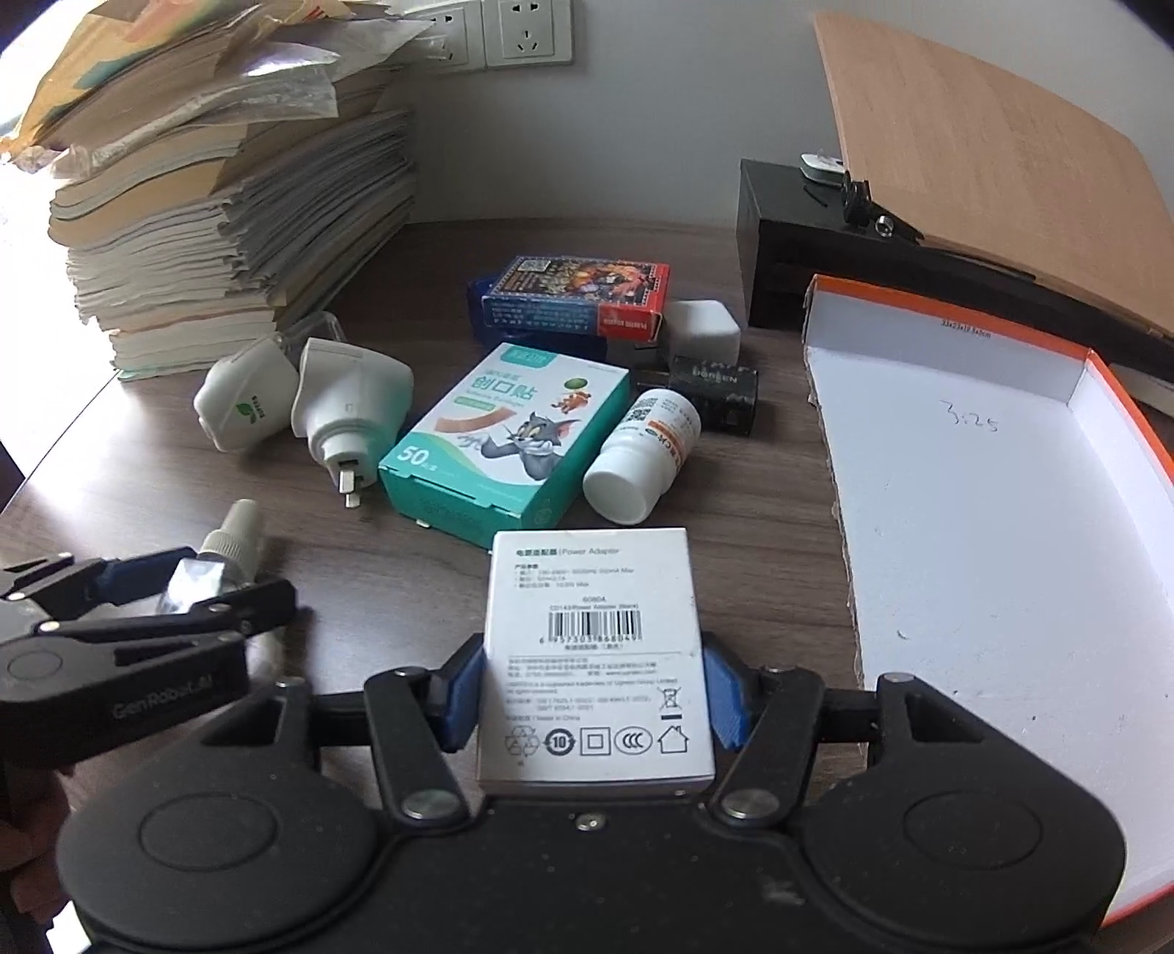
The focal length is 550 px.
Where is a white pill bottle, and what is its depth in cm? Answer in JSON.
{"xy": [642, 455], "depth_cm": 20.8}
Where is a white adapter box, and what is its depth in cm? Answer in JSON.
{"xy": [593, 687], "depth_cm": 12.1}
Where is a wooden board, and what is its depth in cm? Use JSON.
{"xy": [1000, 170], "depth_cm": 25.2}
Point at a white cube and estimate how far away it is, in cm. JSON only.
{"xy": [698, 329], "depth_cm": 27.7}
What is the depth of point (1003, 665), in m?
0.17
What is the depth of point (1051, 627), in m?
0.17
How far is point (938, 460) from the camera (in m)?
0.24
